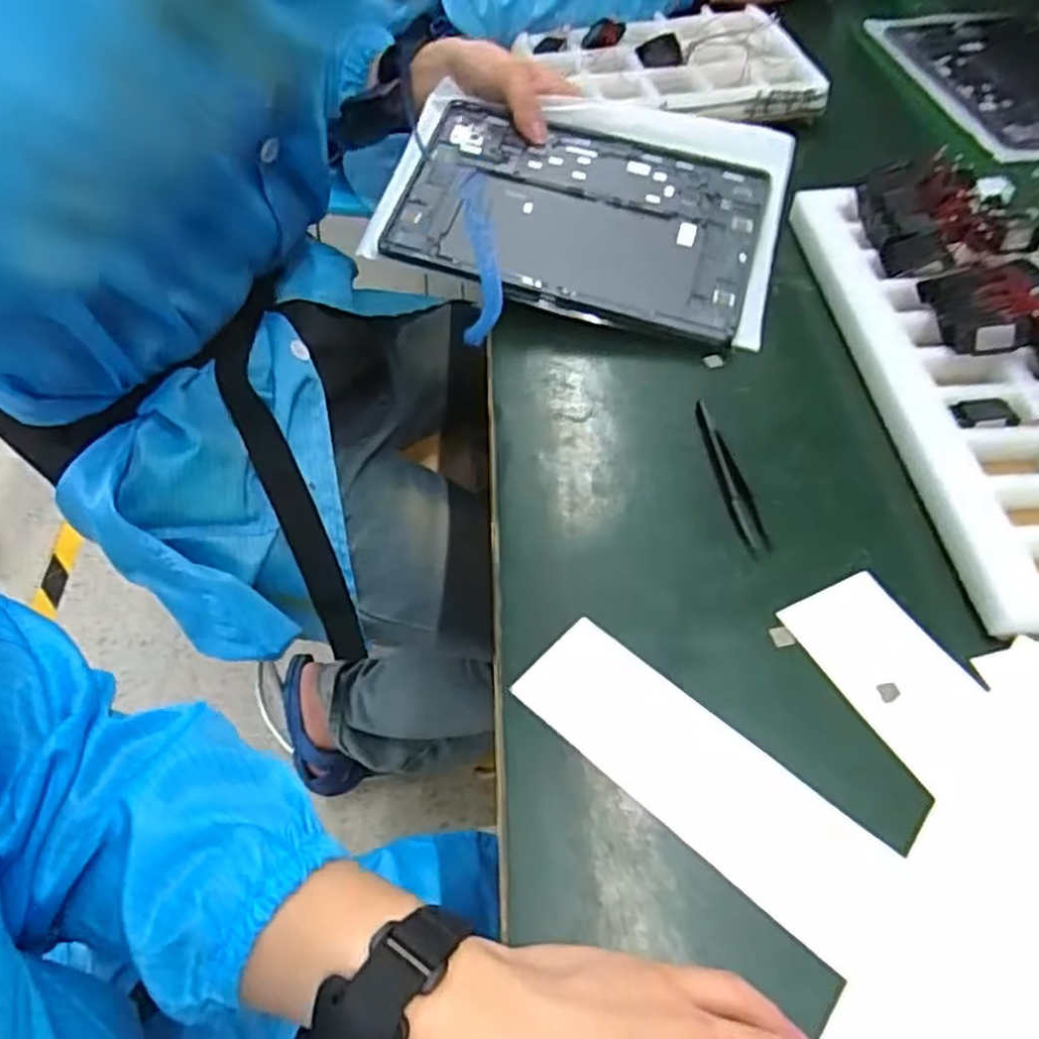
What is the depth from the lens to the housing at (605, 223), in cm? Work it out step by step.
Edges: (392, 177), (776, 245)
Real span parallel to the image plane ~ 28.7 cm
Span in the image = sqrt((776 - 392)**2 + (245 - 177)**2) = 390 px
Focal length ~ 770 px
Distance from the camera = focal length * real span / span in the image = 770 * 28.7 / 390 = 56.7 cm
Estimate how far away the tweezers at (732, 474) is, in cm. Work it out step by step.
Edges: (700, 400), (760, 554)
Real span parallel to the image plane ~ 9.7 cm
Span in the image = sqrt((760 - 700)**2 + (554 - 400)**2) = 165 px
Distance from the camera = focal length * real span / span in the image = 770 * 9.7 / 165 = 45.3 cm
